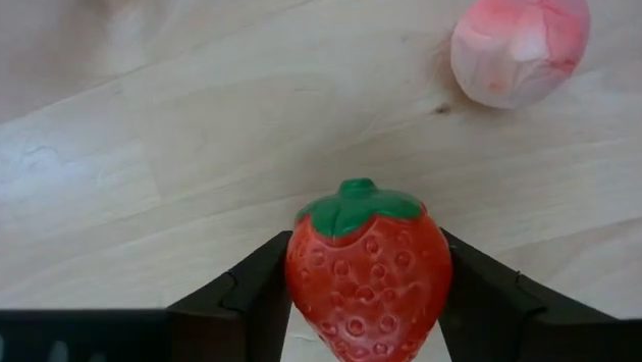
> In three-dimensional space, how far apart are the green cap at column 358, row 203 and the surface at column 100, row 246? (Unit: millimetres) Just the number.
105
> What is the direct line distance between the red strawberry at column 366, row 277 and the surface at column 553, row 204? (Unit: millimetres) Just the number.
71
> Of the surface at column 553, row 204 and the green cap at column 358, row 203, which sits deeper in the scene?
surface at column 553, row 204
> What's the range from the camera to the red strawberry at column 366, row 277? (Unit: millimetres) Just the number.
69
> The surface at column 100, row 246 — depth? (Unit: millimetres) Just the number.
124
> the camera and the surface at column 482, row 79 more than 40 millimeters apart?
yes
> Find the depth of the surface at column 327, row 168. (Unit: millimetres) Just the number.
108
